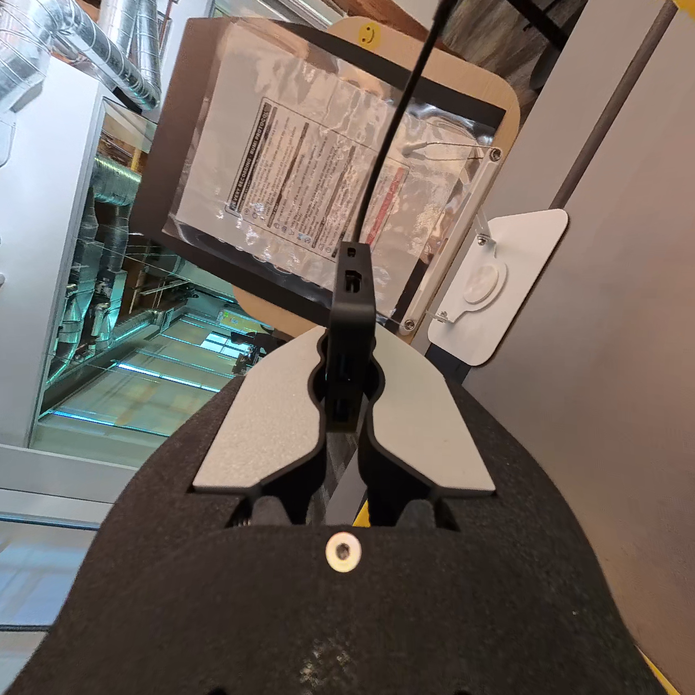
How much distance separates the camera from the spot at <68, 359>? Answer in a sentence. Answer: The camera is 316.9 cm from the spot at <68, 359>.
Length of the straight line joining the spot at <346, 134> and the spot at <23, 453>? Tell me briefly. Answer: Roughly 357.0 cm in a straight line.
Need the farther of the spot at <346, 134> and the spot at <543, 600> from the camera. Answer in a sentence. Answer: My answer is the spot at <346, 134>.
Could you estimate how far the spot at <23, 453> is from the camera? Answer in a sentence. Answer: The depth is 241.0 cm.
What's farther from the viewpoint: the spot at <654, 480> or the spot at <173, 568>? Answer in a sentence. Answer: The spot at <654, 480> sits farther back.
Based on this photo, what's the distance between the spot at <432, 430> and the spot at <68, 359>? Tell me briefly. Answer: Around 435.0 cm.
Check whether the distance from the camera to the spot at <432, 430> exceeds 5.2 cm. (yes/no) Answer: Yes.
